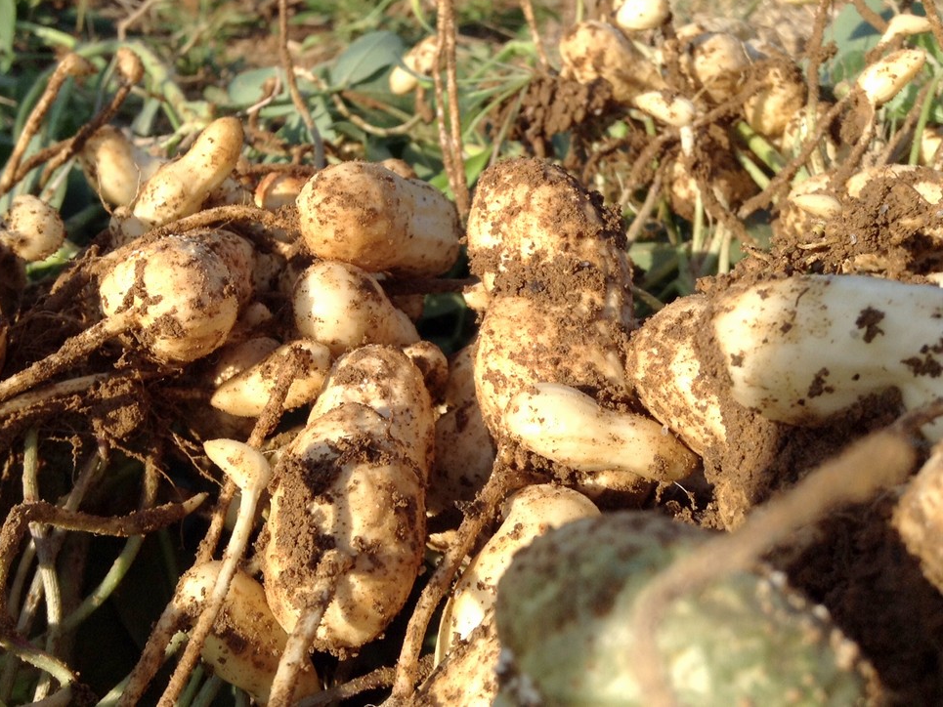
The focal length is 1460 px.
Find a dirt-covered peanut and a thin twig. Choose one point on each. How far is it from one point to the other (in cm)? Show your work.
Dirt-covered peanut: at (344, 519), depth ≈ 18.2 cm
Thin twig: at (450, 572), depth ≈ 18.2 cm
Gap in the image plane ≈ 1.5 cm
Depth gap = 18.2 − 18.2 = 0.0 cm
Total distance = √(gap in the image plane² + depth gap²) = √(1.5² + 0.0²) = 1.5 cm
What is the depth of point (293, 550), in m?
0.18
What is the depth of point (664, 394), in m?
0.18
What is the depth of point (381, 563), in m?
0.18
